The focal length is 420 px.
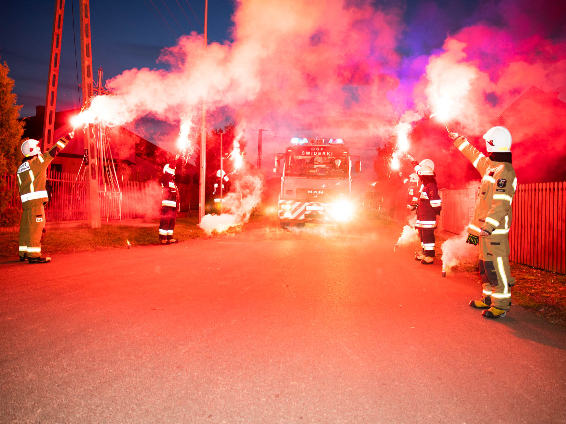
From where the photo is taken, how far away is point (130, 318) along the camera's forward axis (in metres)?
4.54

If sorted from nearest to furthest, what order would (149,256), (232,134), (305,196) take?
1. (149,256)
2. (305,196)
3. (232,134)

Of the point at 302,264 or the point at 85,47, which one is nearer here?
the point at 302,264

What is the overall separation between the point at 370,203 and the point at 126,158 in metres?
47.9

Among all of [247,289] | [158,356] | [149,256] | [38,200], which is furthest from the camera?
[149,256]

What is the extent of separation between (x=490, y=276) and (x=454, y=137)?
216cm

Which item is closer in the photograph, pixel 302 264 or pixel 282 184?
pixel 302 264

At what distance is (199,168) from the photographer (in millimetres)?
19116

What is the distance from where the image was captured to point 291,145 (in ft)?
56.8

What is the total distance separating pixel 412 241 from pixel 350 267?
654cm

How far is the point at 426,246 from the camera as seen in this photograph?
365 inches

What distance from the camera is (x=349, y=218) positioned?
17.0 metres

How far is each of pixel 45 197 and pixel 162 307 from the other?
460cm

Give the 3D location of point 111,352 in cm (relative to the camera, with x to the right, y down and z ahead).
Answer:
(-147, 121, 356)

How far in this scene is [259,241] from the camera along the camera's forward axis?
12973mm

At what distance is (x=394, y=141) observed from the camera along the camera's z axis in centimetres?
3387

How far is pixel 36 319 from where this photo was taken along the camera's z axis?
14.5 feet

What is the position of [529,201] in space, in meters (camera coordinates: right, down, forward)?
(5.66, -0.23, 9.65)

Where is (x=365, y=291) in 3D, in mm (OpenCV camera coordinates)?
(1254, 1203, 6338)

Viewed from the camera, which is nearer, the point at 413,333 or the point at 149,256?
the point at 413,333

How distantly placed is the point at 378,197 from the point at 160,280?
56551mm

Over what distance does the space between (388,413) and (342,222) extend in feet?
47.0

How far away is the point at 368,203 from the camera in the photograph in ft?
241
